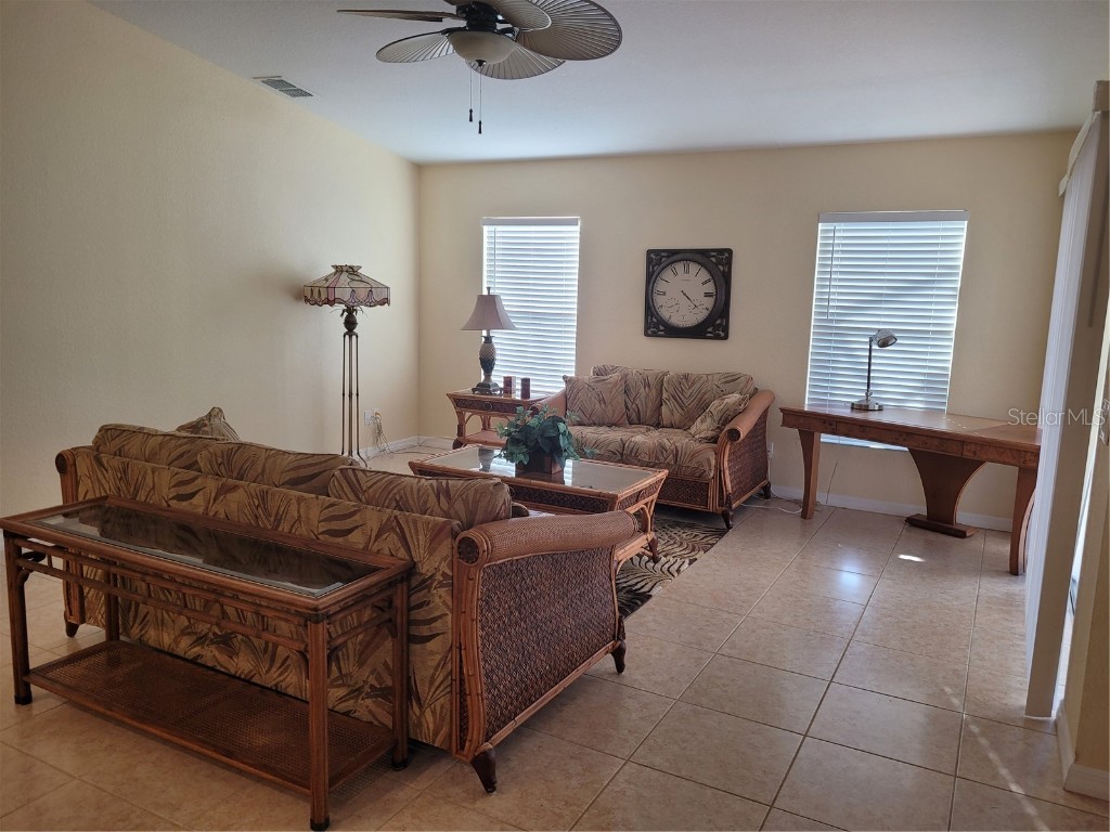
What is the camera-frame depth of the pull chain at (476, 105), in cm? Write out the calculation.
Edge pixels: (477, 71), (477, 134)
Real size parallel to the image plane ≈ 29.0 cm
Size in pixels = 134 - 71 = 63 px
Focal length ≈ 830 px
Depth = focal length × real size / size in pixels = 830 × 29.0 / 63 = 382.1 cm
